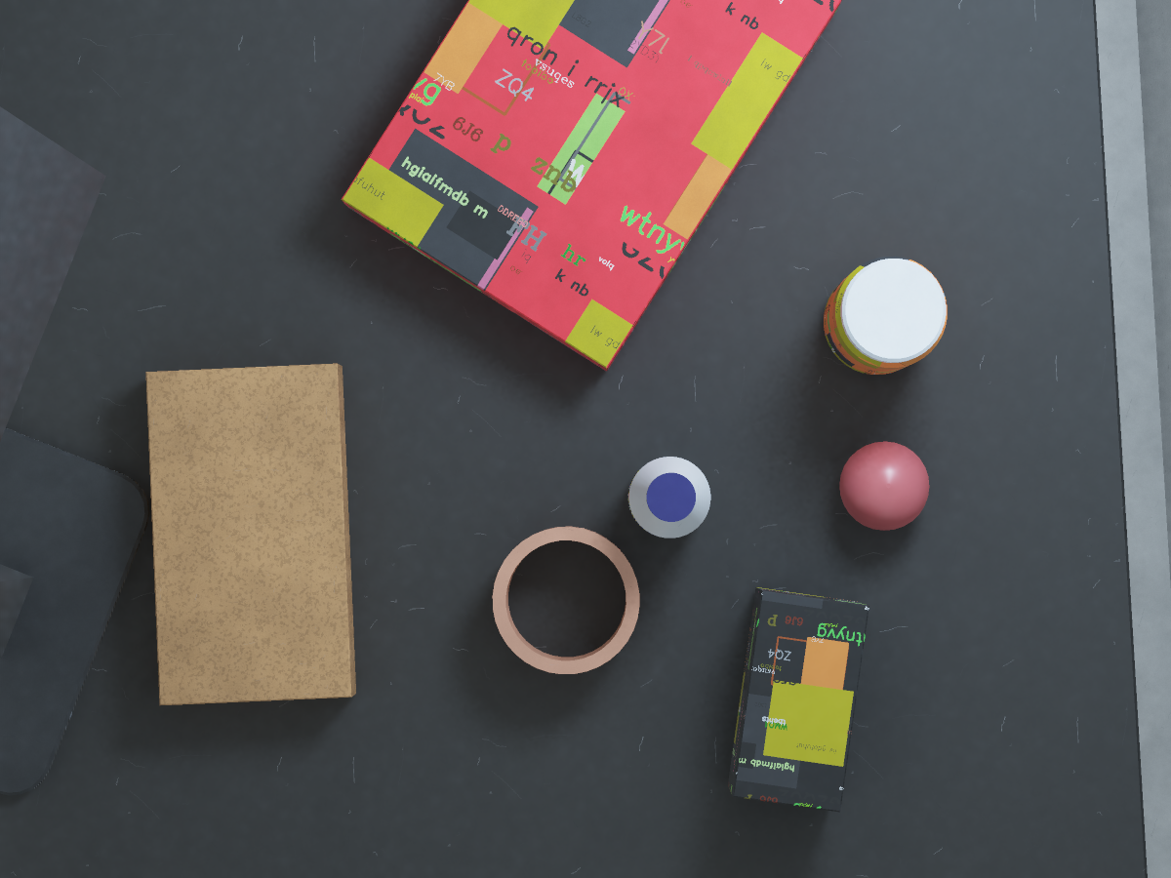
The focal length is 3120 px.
[request] What is the depth value of the box @ [797, 699]?
A) 1.9 m B) 3.6 m
[reply] A) 1.9 m
[request] What's the range from the camera to the spot at pixel [106, 669]?
A) 2.0 m B) 0.4 m C) 0.6 m D) 1.1 m
[reply] A) 2.0 m
[request] i need the depth for the jar @ [885, 315]
A) 1.9 m B) 3.5 m
[reply] A) 1.9 m
[request] Is distance camera to the bottle @ [669, 497] smaller than 0.9 m?
A) No B) Yes
[reply] A) No
[request] distance from camera to the spot at pixel [1135, 19]?
A) 9.4 m B) 2.7 m C) 5.1 m D) 17.5 m
[reply] B) 2.7 m
[request] What's the range from the camera to the spot at pixel [984, 842]?
A) 2.0 m B) 3.7 m C) 6.8 m D) 12.5 m
[reply] A) 2.0 m
[request] Could you estimate how far the spot at pixel [307, 530] is from the camera?
A) 1.4 m B) 0.7 m C) 2.0 m D) 1.0 m
[reply] C) 2.0 m
[request] So how far away from us is the spot at pixel [680, 695] in this picture?
A) 2.0 m B) 1.3 m C) 3.0 m
[reply] A) 2.0 m
